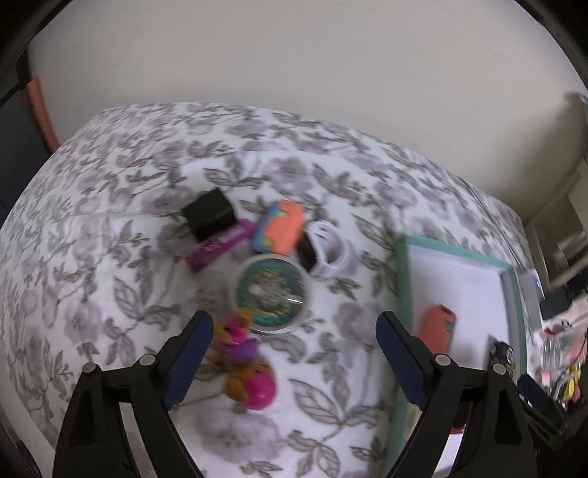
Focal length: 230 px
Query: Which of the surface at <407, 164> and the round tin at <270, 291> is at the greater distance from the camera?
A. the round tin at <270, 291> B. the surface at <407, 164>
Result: B
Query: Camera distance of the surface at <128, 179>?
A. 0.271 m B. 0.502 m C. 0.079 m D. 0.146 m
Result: A
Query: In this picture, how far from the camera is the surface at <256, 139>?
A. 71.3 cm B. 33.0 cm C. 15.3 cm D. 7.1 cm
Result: B
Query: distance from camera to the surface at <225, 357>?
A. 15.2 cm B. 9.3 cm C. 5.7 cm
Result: A
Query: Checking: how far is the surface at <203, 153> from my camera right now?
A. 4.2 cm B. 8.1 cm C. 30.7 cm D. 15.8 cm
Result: C
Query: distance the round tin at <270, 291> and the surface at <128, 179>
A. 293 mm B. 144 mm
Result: A
